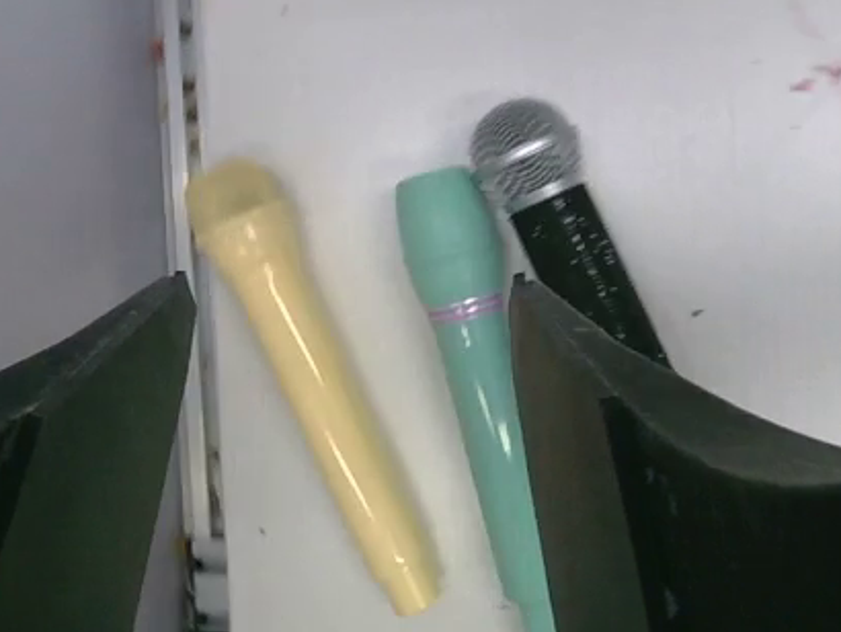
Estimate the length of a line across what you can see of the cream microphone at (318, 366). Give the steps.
Real span ≈ 23.1 cm
Endpoints: (214, 168), (438, 591)
Apparent span = sqrt((438 - 214)^2 + (591 - 168)^2) = 479 px
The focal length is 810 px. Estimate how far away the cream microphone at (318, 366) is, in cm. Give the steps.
Distance from the camera = focal length * real span / apparent span = 810 * 23.1 / 479 = 39.1 cm
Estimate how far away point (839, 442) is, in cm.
36.4
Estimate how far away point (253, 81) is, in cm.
43.7
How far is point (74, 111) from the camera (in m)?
0.400
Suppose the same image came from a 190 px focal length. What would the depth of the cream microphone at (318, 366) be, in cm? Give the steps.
Distance from the camera = focal length * real span / apparent span = 190 * 23.1 / 479 = 9.2 cm
